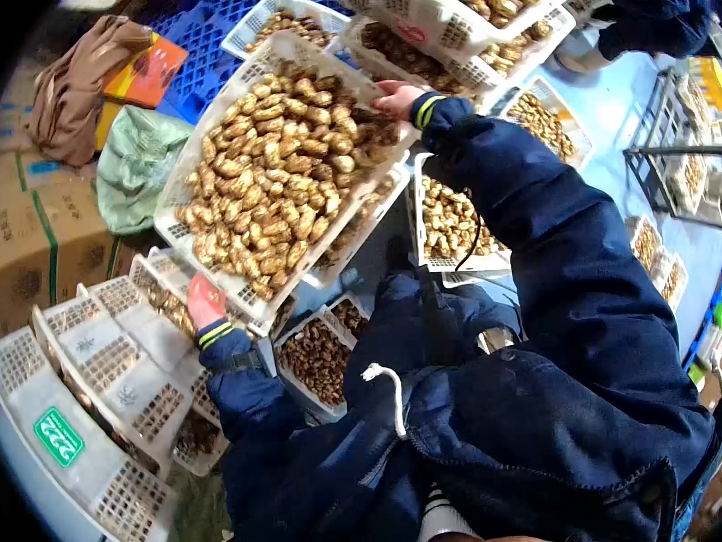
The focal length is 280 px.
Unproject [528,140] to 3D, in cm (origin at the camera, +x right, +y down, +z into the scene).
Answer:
(17.8, -14.3, 23.6)

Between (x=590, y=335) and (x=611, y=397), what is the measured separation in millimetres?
63

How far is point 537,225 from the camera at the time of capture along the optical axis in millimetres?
233

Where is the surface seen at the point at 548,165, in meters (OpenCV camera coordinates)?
(0.190, -0.109, 0.222)

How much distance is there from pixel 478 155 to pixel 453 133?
0.051 metres

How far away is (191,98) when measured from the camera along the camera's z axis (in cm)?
102.6

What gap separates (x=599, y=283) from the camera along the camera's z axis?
0.173m

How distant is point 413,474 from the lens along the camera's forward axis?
0.152 metres

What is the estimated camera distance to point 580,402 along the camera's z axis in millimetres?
119

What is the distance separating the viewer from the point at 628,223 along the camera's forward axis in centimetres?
106.9

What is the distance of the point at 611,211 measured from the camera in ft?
0.610

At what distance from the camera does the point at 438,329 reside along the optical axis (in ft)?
1.531

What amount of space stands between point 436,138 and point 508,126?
0.101 meters

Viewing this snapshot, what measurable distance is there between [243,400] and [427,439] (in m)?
0.295

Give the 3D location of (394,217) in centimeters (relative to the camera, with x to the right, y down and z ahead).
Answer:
(15.0, -24.3, 125.1)

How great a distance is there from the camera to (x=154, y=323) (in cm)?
49.0
